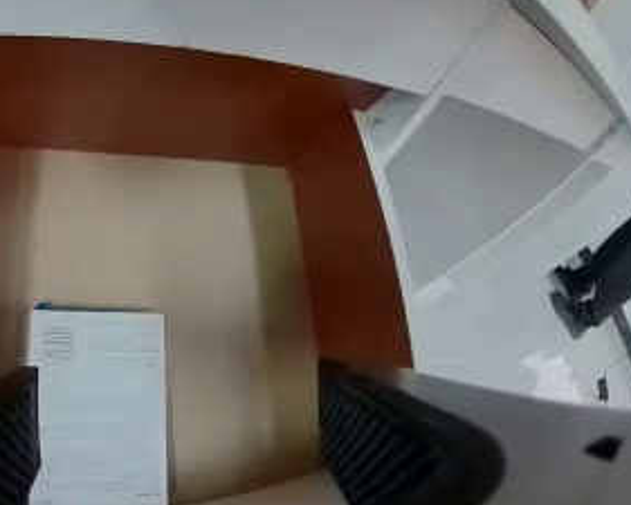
more remote of the spot at (468, 10) and the drawer @ (200, 263) = drawer @ (200, 263)
farther from viewpoint the spot at (349, 187) vs the spot at (308, 265) = spot at (308, 265)
more distant of the spot at (113, 147) / the spot at (315, 16) = spot at (113, 147)
